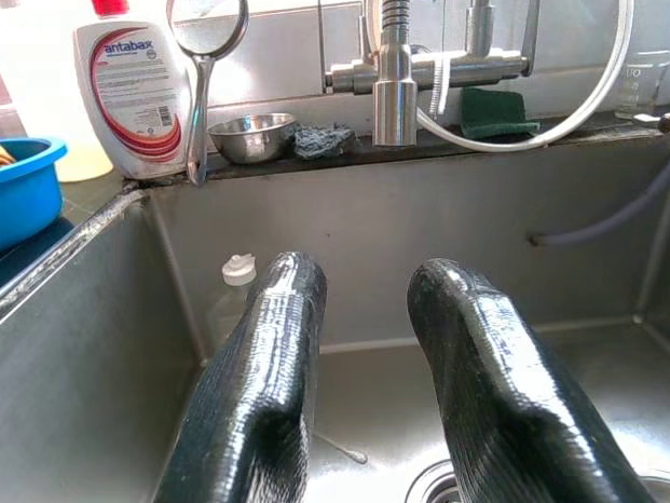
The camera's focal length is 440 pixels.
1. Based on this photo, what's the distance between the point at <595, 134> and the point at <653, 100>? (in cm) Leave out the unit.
8.2
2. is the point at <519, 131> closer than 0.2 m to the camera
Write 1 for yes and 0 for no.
0
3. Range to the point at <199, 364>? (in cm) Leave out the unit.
49.0
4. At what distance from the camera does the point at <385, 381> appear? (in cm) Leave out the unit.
47.0
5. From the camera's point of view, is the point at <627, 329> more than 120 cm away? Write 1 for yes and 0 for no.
0
